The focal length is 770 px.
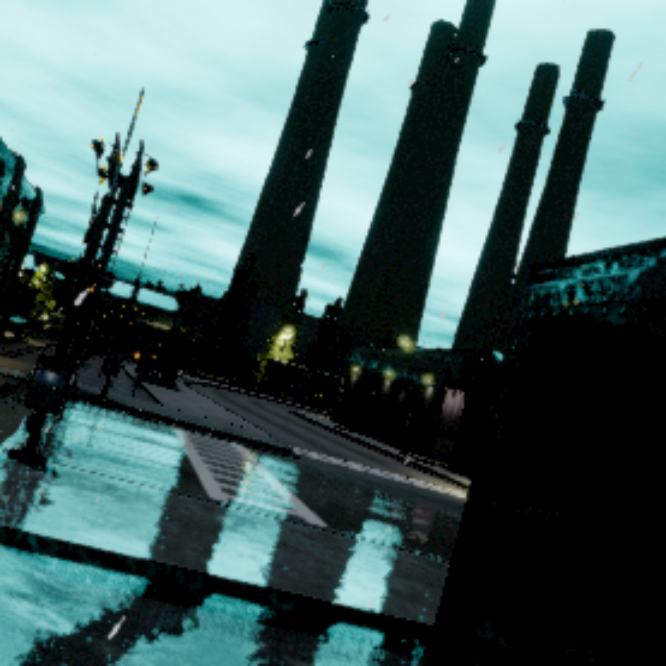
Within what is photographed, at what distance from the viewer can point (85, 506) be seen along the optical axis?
11.7m

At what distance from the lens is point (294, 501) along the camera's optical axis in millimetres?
20175

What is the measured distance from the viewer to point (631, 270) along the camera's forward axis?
293 cm

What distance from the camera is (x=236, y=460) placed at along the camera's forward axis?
2521cm

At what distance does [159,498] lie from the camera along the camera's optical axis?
13.9m

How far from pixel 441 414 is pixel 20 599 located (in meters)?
47.0

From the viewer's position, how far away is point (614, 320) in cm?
295

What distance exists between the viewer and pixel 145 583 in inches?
410

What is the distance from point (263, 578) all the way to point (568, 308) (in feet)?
27.6

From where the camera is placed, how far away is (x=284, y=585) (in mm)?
10642

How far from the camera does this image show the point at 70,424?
2215cm

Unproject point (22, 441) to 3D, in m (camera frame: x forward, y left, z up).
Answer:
(17.11, 7.10, -2.48)

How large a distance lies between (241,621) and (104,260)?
23.0 metres

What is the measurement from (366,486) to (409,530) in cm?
768

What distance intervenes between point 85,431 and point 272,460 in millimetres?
8563

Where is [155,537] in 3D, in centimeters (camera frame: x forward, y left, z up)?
(1109, 261, -298)

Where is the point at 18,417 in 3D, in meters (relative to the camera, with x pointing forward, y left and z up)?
(20.35, 8.58, -2.30)
